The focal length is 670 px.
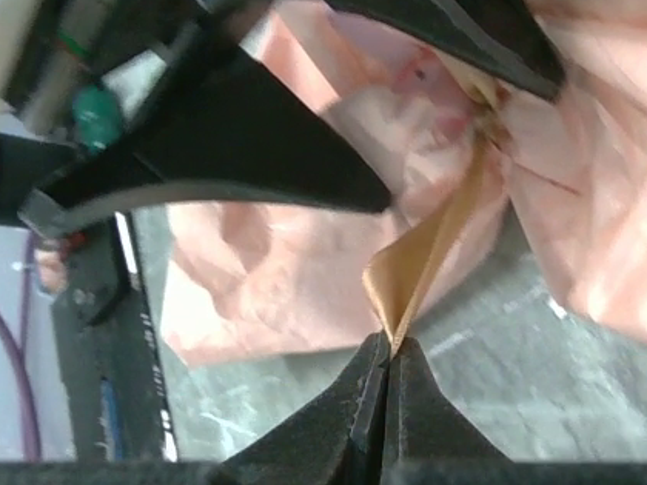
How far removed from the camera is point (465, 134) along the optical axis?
0.728 ft

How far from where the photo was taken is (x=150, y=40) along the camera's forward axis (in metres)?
0.170

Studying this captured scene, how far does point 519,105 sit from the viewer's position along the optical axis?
0.205m

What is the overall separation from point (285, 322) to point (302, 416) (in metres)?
0.183

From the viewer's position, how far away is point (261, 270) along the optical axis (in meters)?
0.291

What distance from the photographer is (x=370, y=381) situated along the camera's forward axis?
112 mm

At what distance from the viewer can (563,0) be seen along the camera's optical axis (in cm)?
17.7

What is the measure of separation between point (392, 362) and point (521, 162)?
0.108 meters

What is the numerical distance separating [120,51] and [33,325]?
46.3 cm

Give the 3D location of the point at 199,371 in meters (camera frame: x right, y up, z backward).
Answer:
(-0.068, -0.073, -0.386)

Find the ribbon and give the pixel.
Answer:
[430, 247]

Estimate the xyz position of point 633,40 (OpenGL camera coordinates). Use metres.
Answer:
(0.076, 0.050, -0.157)

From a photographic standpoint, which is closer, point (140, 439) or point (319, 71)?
point (319, 71)

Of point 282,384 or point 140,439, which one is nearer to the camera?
point 282,384

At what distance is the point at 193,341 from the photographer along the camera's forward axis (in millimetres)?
307

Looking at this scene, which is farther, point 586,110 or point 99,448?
point 99,448

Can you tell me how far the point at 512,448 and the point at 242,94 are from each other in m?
0.158

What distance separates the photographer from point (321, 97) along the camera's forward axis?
0.886ft
